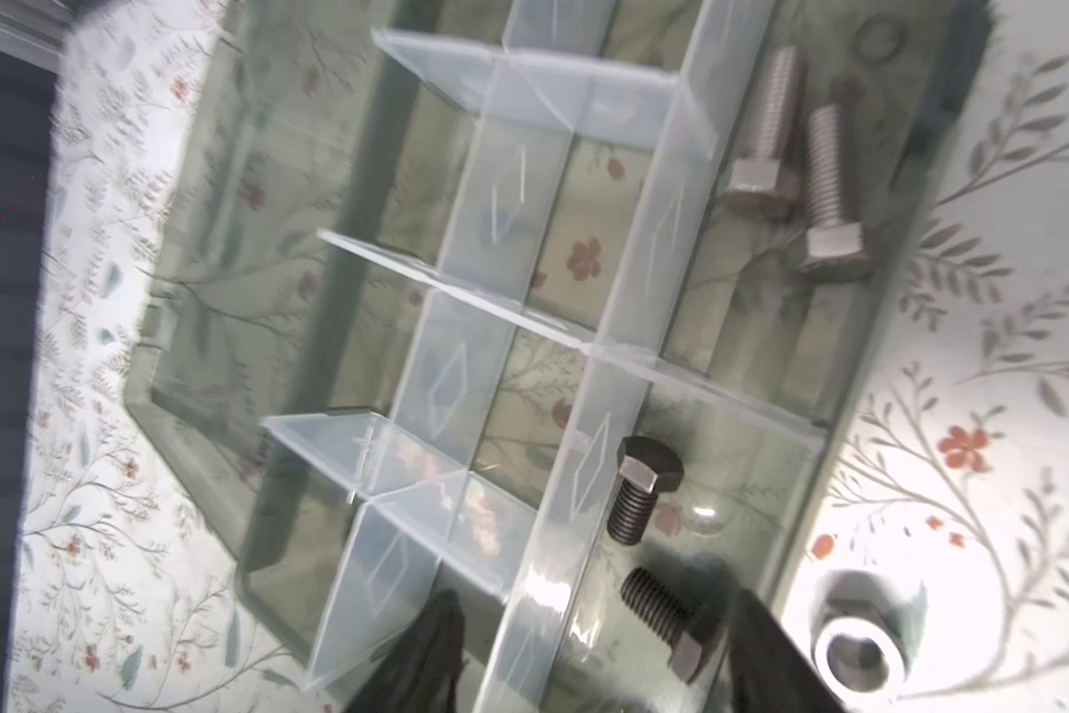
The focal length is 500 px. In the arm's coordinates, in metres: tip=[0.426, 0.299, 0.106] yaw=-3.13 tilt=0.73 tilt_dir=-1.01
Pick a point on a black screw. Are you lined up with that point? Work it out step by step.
Black screw: at (647, 463)
Going straight down, the gripper lands at: (701, 515)
Offset right in the image ≈ -0.012 m
Offset up in the image ≈ 0.019 m
Image right, in the arm's axes = (cos(yaw), sin(yaw)) = (cos(-3.13), sin(-3.13)) = (-1.000, -0.012)
Image up, in the arm's axes = (-sin(yaw), cos(yaw)) = (0.012, -1.000)
Move = offset right · image right + offset up · image up = -0.012 · (-1.000, -0.012) + 0.019 · (0.012, -1.000) = (0.012, -0.019) m
Goal = tip + move = (0.426, 0.299) + (0.012, -0.019) = (0.438, 0.280) m
Distance to move = √(0.012² + (-0.019)²) = 0.022 m
Lined up (within 0.02 m)? 0.022 ≥ 0.02, so no
